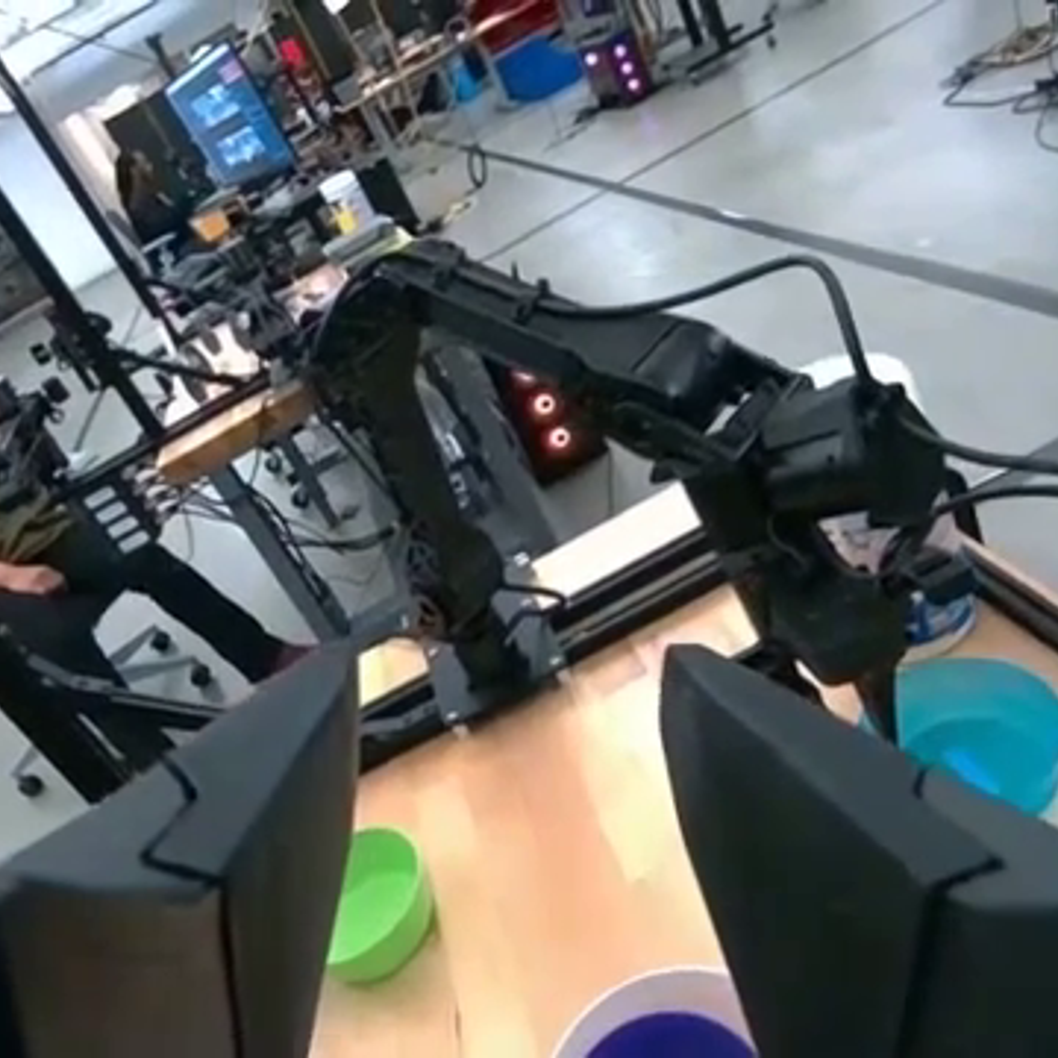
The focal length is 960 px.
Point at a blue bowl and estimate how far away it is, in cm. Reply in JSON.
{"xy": [980, 709], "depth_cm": 62.0}
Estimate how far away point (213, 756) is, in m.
0.075
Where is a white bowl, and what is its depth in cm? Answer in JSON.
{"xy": [686, 988], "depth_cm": 53.4}
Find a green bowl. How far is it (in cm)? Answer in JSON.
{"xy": [386, 906], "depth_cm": 73.7}
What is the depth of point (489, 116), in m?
6.626
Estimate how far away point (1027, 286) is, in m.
2.639
